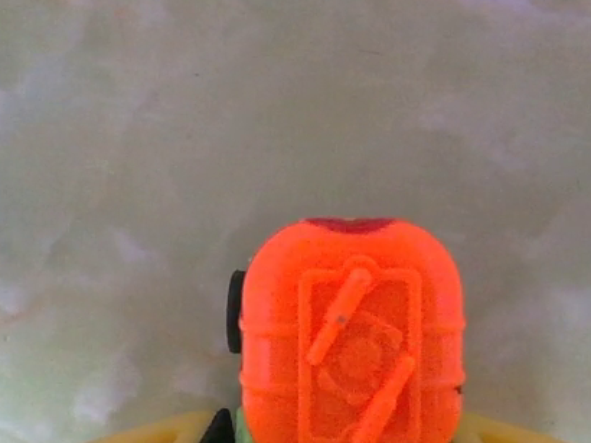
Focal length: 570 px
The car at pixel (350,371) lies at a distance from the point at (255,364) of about 1.0 cm.
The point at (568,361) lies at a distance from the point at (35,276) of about 9.1 cm.
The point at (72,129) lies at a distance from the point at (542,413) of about 9.3 cm.
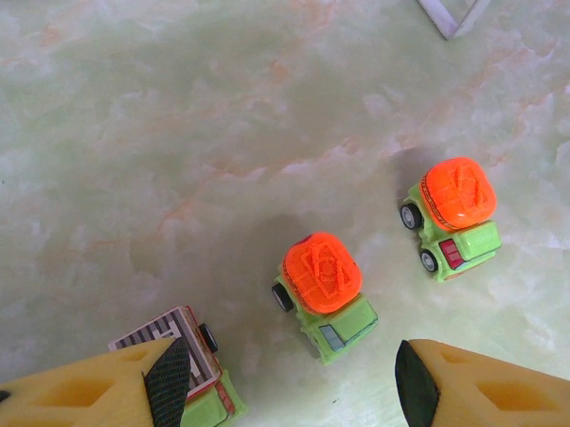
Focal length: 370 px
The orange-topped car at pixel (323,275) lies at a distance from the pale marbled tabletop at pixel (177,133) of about 10.6 cm.
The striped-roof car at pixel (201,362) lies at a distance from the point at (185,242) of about 6.2 cm.
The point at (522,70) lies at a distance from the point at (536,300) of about 13.6 cm.
